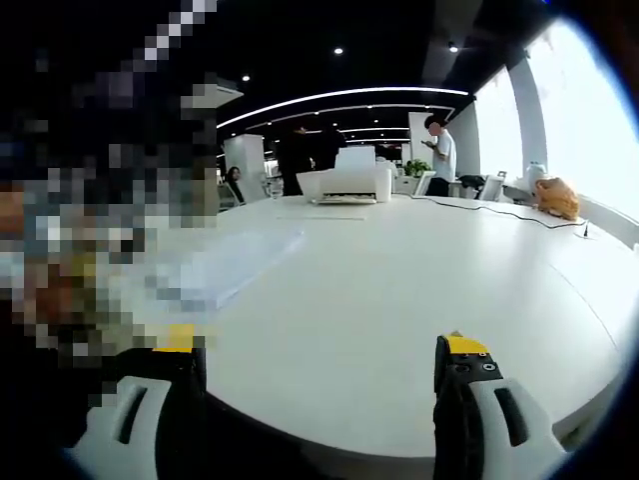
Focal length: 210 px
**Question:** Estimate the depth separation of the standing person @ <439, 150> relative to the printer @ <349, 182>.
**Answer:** 1313 mm

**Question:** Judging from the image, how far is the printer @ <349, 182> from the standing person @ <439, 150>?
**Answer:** 2138 mm

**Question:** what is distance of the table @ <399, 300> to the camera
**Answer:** 228 mm

